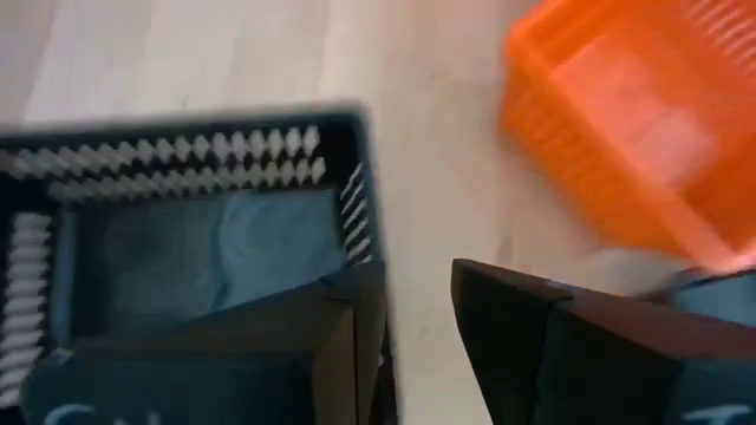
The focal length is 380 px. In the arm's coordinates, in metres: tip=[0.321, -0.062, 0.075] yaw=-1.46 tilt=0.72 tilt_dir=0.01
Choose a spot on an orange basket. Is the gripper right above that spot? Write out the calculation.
Orange basket: pixel (629, 112)
Spot straight below the gripper: (390, 314)
Gap right in the image: about 0.135 m
Gap up in the image: about 0.111 m
Image right, in the arm's axes = (cos(yaw), sin(yaw)) = (cos(-1.46), sin(-1.46)) = (0.111, -0.994)
Image up, in the arm's axes = (-sin(yaw), cos(yaw)) = (0.994, 0.111)
Move = gap right * image right + gap up * image up = 0.135 * (0.111, -0.994) + 0.111 * (0.994, 0.111) = (0.125, -0.122) m
Target = tip + move = (0.321, -0.062) + (0.125, -0.122) = (0.446, -0.184) m
Distance to move = sqrt(0.125^2 + (-0.122)^2) = 0.175 m
Lined up (within 0.02 m)? 0.175 >= 0.02, so no
